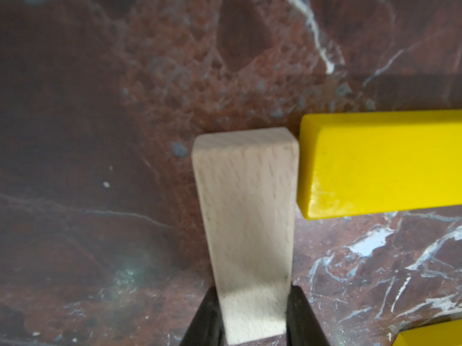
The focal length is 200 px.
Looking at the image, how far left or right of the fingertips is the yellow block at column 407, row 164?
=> Close to 0.046 m to the right.
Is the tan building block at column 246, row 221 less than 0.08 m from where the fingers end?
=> Yes.
